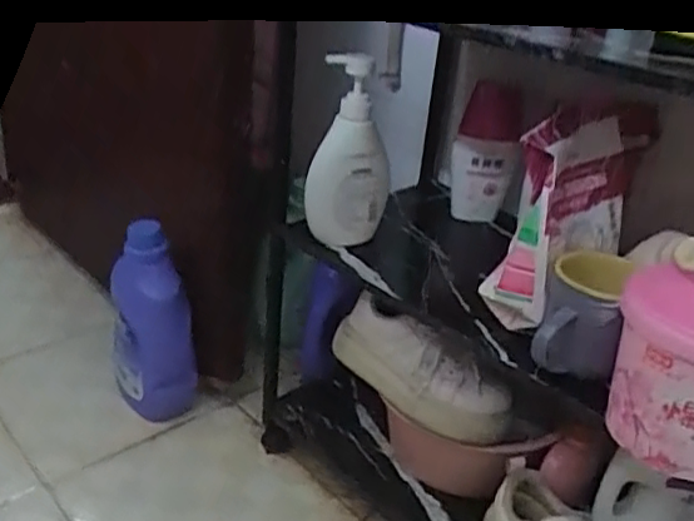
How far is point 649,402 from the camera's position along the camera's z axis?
56.1 cm

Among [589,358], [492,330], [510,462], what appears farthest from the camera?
[510,462]

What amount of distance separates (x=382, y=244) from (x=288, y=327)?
0.32 m

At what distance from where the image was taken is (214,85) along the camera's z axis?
997 millimetres

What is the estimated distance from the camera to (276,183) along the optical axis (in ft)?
3.03

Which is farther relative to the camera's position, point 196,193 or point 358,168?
point 196,193

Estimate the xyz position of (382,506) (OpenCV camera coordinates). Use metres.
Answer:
(0.047, 0.322, 0.954)

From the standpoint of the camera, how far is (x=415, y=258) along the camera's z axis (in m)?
0.88

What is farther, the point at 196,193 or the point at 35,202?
the point at 35,202

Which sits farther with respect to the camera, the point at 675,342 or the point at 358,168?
the point at 358,168

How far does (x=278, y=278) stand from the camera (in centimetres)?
98.7

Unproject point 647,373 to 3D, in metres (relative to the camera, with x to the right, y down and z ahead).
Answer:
(0.229, 0.086, 0.556)

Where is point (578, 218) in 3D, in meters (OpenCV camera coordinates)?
(0.228, -0.041, 0.718)

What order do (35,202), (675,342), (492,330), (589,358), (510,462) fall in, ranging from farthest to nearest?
(35,202) → (510,462) → (492,330) → (589,358) → (675,342)

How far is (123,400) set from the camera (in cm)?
111.8

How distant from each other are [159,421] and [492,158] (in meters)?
0.61

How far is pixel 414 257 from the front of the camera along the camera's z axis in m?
0.88

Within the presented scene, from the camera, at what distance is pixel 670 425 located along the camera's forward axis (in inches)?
21.97

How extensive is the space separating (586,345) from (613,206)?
0.16 m

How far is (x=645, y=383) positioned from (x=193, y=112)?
72.6 centimetres

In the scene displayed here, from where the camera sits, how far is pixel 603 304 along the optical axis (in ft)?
2.05

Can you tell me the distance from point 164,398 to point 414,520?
0.40 m

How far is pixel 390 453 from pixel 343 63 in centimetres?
52.9
